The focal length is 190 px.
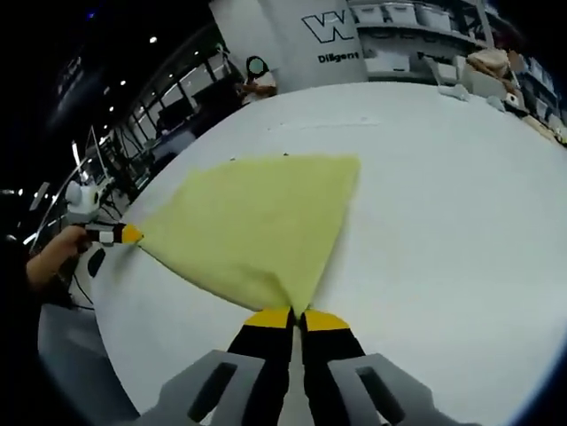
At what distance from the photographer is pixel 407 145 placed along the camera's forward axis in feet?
0.753

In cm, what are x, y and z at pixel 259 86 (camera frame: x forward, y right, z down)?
(162.0, -37.7, -147.6)

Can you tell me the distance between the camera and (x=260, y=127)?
1.541 ft

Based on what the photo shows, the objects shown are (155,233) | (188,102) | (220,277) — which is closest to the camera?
(220,277)

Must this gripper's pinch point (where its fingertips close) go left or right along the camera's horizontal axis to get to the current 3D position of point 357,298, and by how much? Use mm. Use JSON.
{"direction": "right", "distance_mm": 35}

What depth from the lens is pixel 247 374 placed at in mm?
46

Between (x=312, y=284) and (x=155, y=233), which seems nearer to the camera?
(x=312, y=284)

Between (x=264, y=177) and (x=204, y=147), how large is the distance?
1.441 feet

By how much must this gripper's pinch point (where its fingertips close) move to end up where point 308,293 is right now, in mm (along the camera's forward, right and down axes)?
(-3, -1, -6)

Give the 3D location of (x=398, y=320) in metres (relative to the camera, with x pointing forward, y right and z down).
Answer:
(0.102, 0.072, 0.068)

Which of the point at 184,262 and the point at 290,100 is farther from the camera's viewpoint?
the point at 290,100

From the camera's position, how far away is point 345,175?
8.06 inches

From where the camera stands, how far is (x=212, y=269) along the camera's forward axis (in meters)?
0.164

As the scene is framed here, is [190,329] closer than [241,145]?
Yes

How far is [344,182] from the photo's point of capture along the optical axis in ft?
0.642

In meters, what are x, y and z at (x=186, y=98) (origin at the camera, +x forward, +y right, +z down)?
(2.122, -1.699, -1.955)

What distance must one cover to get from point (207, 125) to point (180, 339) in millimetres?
2317

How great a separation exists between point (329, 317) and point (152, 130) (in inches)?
244.60

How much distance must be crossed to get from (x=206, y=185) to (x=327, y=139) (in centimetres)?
22.3

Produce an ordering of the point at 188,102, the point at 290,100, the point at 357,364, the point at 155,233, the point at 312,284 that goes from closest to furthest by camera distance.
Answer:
the point at 357,364
the point at 312,284
the point at 155,233
the point at 290,100
the point at 188,102

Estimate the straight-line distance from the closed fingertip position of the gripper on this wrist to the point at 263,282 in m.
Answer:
0.037

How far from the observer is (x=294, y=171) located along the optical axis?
232 mm

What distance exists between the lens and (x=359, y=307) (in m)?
0.118

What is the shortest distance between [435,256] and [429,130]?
26.4cm

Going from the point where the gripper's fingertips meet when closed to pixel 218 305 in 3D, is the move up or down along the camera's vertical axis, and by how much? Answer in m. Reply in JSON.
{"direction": "down", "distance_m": 0.021}

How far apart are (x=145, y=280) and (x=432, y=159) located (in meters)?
0.443

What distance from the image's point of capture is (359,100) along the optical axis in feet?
1.430
